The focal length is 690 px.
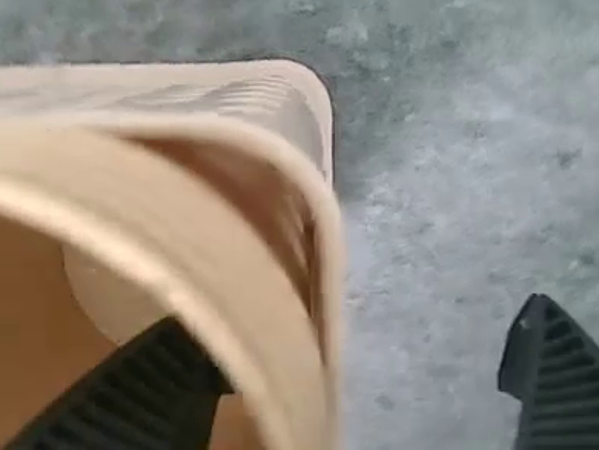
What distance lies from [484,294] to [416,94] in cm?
7.7

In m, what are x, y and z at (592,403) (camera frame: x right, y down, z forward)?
(0.041, 0.025, 0.098)

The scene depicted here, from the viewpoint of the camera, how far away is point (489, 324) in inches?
10.08

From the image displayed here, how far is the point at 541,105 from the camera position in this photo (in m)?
0.234

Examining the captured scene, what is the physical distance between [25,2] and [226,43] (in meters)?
0.071

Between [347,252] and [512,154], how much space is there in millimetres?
67

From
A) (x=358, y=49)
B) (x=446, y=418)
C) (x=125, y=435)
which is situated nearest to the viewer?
(x=125, y=435)

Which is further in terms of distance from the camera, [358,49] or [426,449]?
[426,449]

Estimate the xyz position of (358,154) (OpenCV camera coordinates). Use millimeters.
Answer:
(21, -25, 242)

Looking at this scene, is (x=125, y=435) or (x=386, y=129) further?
(x=386, y=129)

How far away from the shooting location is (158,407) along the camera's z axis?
9.9cm

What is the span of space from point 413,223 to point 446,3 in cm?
7.6

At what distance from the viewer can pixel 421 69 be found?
23.4 cm

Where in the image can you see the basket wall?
(263, 95)

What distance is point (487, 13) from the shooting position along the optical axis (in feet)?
0.747

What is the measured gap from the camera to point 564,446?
0.297 ft

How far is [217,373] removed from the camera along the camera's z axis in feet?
0.376

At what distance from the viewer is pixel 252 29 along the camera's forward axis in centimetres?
23.4
